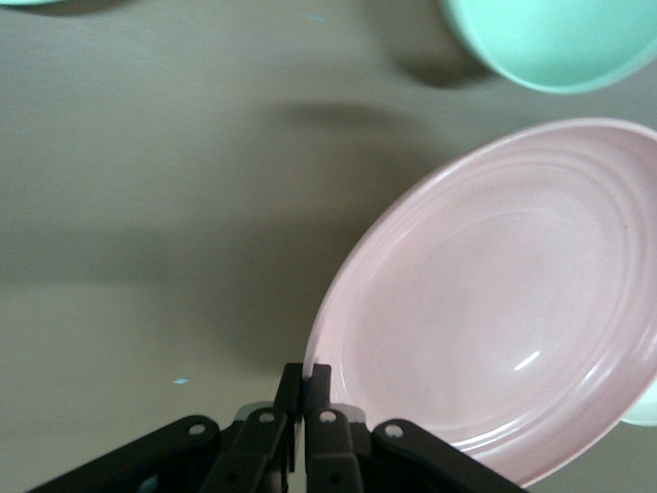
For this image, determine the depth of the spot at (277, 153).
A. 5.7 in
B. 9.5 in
B
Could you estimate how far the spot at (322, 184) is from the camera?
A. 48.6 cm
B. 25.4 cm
B
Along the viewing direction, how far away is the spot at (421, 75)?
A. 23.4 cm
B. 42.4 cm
A
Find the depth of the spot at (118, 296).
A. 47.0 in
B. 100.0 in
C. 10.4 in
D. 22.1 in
C
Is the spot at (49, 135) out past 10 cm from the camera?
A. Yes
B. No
A
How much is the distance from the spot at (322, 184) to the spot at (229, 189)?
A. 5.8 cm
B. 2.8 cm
A
